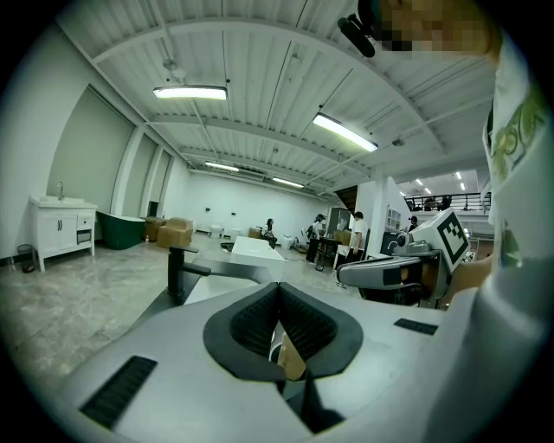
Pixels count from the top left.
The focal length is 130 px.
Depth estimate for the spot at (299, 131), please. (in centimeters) 255.8 centimeters
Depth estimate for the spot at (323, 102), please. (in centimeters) 162.3 centimeters
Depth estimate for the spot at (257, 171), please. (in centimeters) 501.0 centimeters
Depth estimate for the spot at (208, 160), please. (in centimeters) 453.6 centimeters
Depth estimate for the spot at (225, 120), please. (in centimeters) 240.8 centimeters
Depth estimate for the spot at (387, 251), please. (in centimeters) 260.2 centimeters
